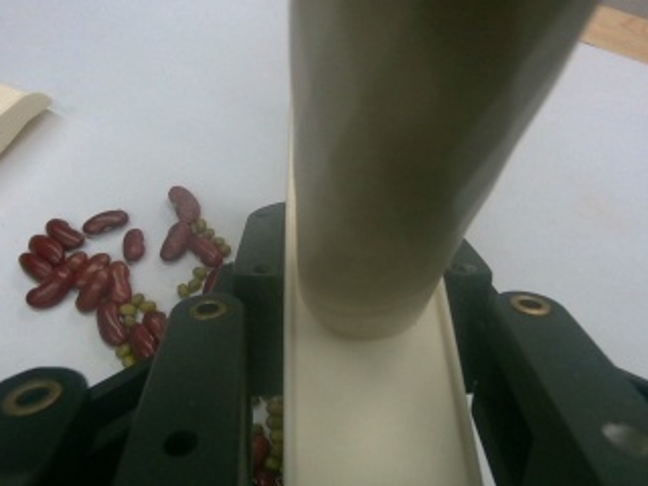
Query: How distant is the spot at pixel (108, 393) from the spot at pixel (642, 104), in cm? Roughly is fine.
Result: It comes to 30 centimetres.
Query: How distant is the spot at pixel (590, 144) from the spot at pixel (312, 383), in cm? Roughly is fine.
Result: It comes to 22 centimetres.
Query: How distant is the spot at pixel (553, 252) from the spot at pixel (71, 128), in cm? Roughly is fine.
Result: It comes to 21 centimetres.
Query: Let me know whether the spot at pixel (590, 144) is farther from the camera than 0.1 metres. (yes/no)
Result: yes
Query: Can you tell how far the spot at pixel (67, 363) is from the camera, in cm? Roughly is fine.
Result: 14 centimetres, roughly.
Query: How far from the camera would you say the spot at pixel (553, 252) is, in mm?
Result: 190 millimetres.
